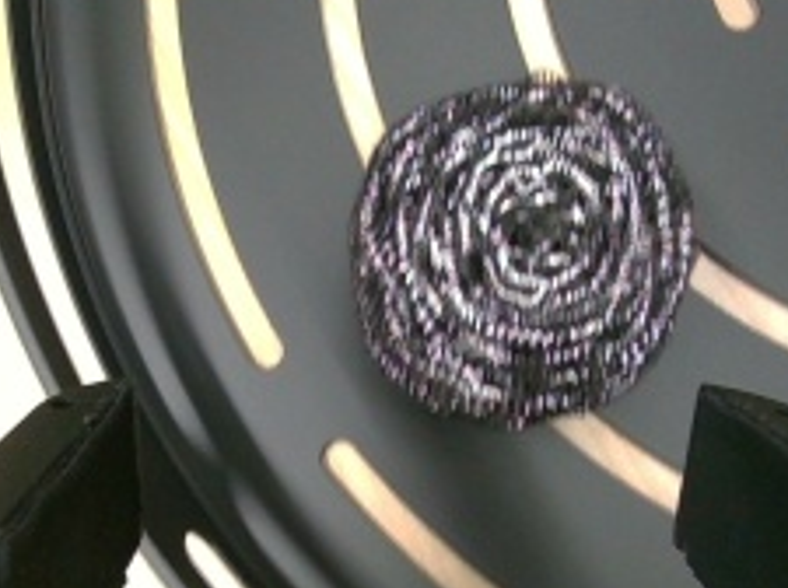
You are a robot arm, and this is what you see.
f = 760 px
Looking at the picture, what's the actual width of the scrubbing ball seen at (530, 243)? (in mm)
~56 mm.
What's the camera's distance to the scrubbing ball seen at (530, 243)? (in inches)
~4.8 in.
